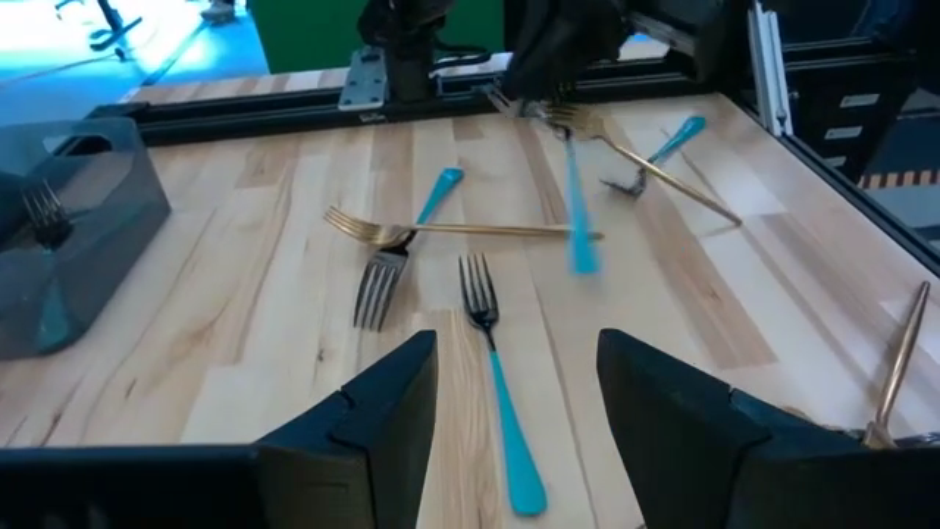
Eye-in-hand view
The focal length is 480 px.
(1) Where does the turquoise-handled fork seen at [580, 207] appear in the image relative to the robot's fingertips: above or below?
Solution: above
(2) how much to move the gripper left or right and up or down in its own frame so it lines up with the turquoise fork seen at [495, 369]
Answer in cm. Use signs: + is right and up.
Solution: [+0.2, -9.9]
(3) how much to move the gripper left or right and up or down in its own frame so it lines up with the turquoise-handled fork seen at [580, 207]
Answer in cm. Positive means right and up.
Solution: [+7.8, -3.3]
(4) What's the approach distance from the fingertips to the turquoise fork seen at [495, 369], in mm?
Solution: 153
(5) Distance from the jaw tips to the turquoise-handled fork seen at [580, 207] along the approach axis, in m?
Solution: 0.298
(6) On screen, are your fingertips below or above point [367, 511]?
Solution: above
